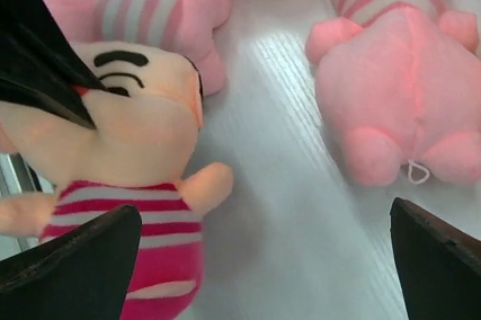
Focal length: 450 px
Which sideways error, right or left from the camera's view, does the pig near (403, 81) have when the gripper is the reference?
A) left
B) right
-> B
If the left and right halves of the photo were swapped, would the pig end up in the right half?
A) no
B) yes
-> A
